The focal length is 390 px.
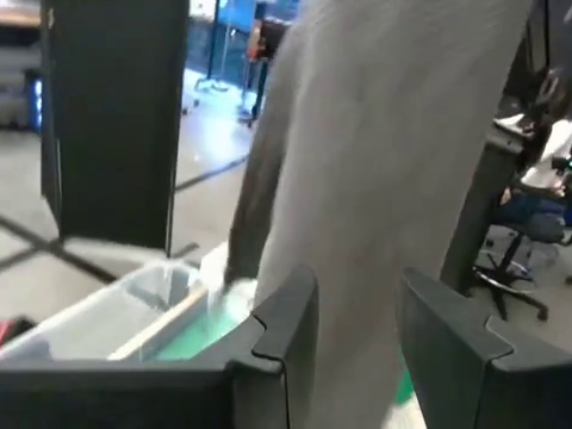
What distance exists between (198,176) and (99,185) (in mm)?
1127

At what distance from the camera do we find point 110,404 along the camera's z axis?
3.7cm

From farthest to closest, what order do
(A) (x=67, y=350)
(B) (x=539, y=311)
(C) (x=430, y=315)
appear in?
1. (B) (x=539, y=311)
2. (A) (x=67, y=350)
3. (C) (x=430, y=315)

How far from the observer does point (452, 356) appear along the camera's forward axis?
66 mm

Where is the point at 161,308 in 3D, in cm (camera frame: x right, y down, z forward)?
(-16.6, 12.6, 53.2)

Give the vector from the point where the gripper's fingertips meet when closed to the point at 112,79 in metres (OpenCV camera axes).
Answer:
(-0.701, -0.555, 1.478)

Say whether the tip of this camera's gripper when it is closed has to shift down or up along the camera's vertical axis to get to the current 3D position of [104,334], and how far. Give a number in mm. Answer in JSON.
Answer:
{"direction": "down", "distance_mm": 118}

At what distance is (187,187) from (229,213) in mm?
420

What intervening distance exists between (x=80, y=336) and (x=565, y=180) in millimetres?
1953

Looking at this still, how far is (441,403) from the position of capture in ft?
0.235

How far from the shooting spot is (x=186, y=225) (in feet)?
7.619

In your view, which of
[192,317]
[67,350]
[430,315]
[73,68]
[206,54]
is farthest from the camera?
[206,54]

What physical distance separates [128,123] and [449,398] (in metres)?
1.795

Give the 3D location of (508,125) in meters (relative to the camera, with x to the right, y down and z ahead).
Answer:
(0.291, -0.116, 0.480)

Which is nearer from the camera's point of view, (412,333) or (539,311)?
(412,333)

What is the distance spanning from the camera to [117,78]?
1584mm

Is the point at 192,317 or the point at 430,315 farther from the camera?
the point at 192,317

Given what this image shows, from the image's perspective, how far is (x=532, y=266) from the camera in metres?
2.772

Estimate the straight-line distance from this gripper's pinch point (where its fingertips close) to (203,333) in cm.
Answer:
53.0

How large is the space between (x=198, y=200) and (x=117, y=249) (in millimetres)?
726

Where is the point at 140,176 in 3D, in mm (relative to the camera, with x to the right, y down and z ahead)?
(-651, -168, 1795)

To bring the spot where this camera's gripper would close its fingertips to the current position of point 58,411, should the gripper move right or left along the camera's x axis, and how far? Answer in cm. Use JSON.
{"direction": "left", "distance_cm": 4.1}

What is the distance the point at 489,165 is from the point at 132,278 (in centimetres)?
48.7

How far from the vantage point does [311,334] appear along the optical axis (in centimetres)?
8.3

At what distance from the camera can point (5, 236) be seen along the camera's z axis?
1941mm

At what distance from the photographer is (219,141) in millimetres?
3640
